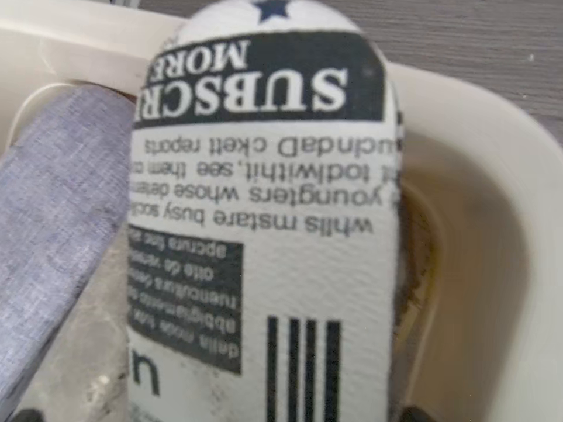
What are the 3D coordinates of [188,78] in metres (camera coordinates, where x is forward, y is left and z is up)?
(0.074, 0.018, 0.024)

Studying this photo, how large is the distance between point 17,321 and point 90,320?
0.03 m

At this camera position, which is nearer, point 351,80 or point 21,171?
point 351,80

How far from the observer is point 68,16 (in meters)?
0.11

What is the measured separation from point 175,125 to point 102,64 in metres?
0.07

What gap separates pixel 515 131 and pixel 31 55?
0.492 feet

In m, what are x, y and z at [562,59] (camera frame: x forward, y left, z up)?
(0.258, -0.156, 0.081)

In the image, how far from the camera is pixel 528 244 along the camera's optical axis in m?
0.09

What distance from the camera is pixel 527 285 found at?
0.10m

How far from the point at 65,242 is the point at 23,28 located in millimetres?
68

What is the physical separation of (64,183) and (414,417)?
0.12 meters

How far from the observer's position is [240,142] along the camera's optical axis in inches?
2.73

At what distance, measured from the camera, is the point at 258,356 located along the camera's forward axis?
0.223 ft

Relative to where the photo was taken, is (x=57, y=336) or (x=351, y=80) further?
(x=57, y=336)

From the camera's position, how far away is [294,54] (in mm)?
69

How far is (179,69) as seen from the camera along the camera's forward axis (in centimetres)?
7.5

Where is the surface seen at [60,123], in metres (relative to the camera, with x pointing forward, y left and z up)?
(0.130, 0.080, 0.030)

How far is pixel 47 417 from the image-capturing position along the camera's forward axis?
0.365 feet

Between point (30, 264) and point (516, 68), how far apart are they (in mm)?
277

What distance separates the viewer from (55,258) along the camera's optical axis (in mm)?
122
